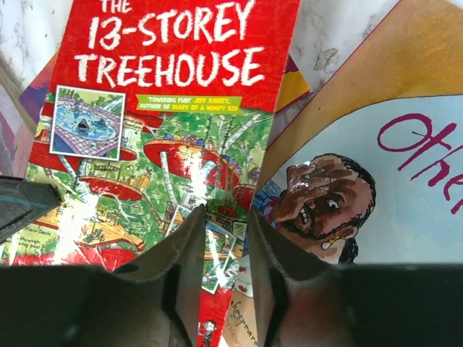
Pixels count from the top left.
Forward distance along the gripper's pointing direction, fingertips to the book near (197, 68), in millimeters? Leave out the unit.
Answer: 50
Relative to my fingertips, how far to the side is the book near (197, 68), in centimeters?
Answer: left 1.4
